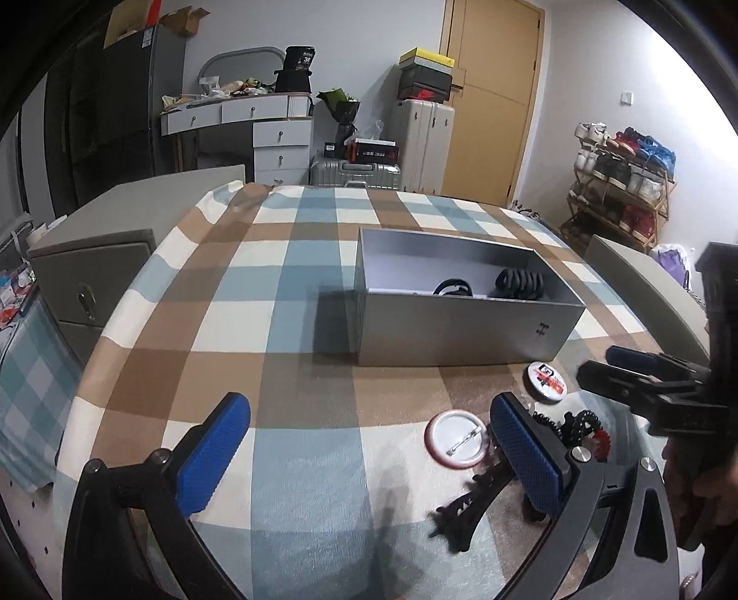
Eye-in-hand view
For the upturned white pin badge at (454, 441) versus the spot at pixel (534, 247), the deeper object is the spot at pixel (534, 247).
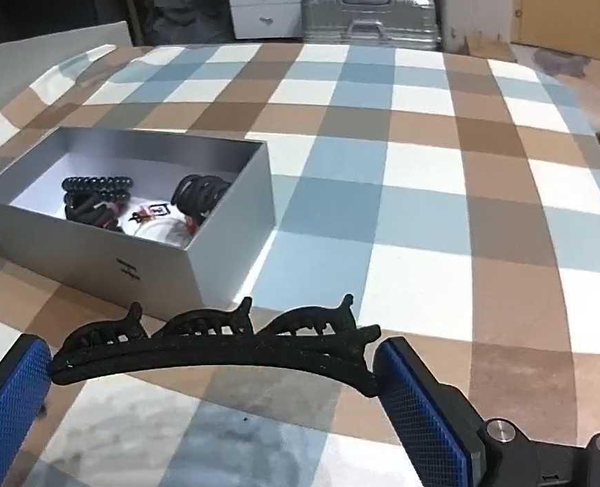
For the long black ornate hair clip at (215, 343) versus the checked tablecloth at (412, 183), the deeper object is the checked tablecloth.
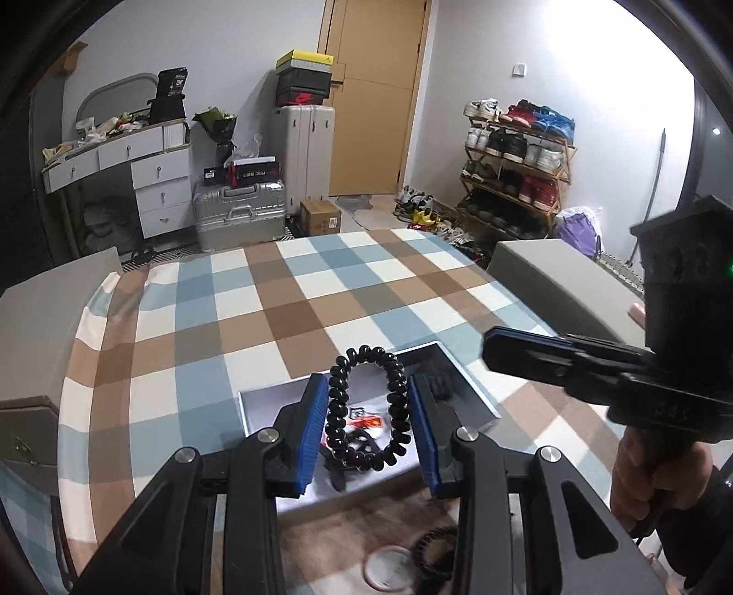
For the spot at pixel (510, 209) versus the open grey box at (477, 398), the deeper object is the spot at pixel (510, 209).
